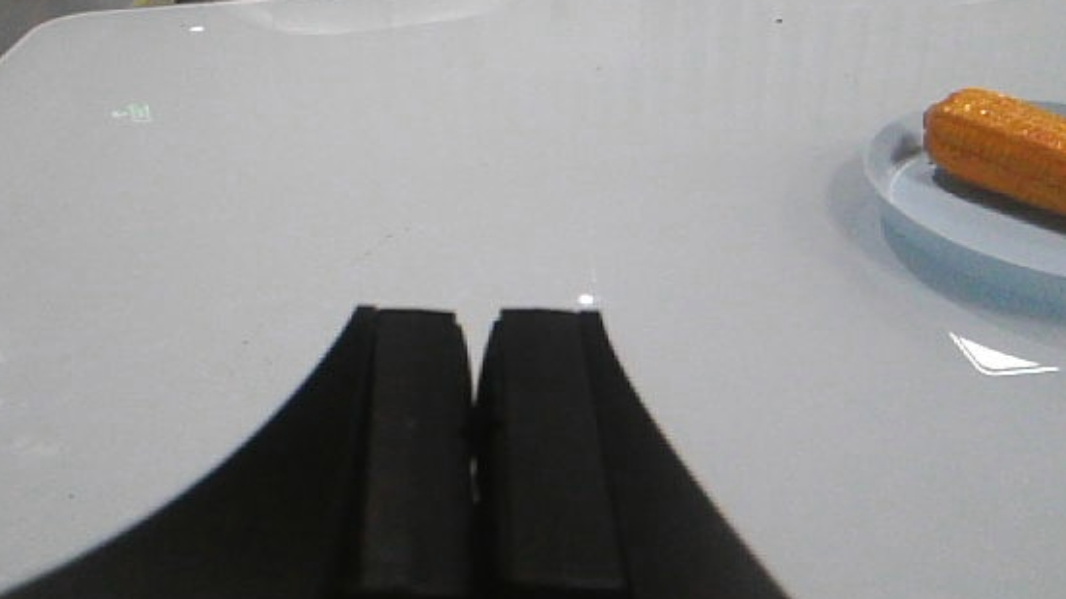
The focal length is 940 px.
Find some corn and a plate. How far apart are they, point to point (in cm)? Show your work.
Corn: pixel (995, 140), depth ≈ 46.2 cm
Plate: pixel (1020, 250), depth ≈ 43.7 cm
Offset in the image plane ≈ 5.1 cm
Depth offset = 46.2 − 43.7 = 2.5 cm
Distance = √(offset in the image plane² + depth offset²) = √(5.1² + 2.5²) = 5.7 cm
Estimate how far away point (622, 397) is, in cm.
9.8
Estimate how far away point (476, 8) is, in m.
0.82
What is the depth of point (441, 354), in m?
0.11
